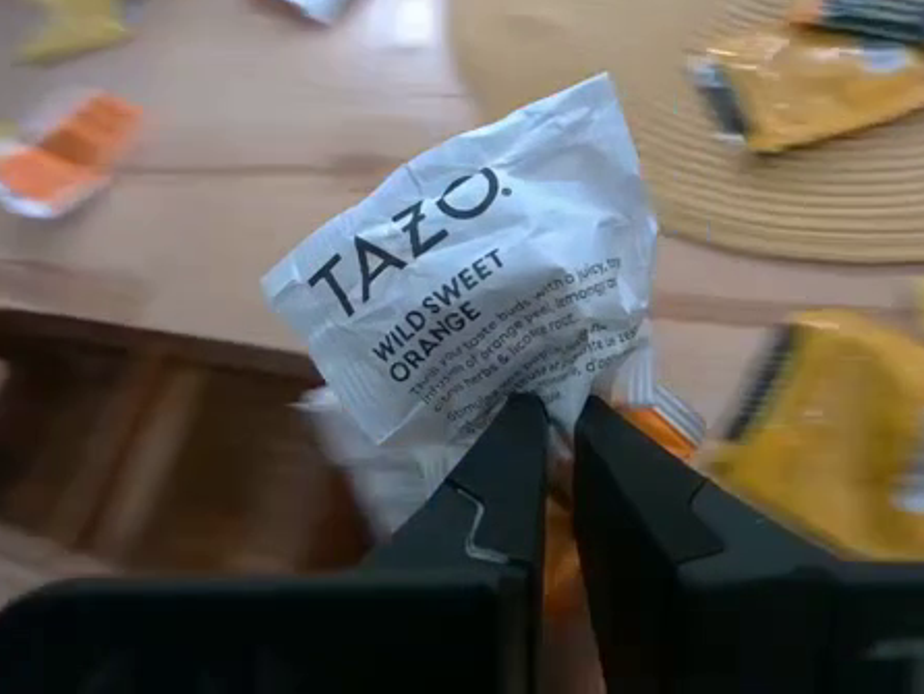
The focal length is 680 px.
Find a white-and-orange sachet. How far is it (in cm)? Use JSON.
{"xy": [479, 288], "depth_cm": 9.8}
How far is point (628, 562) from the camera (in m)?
0.07
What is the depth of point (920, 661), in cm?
3.5
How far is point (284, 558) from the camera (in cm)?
22.5
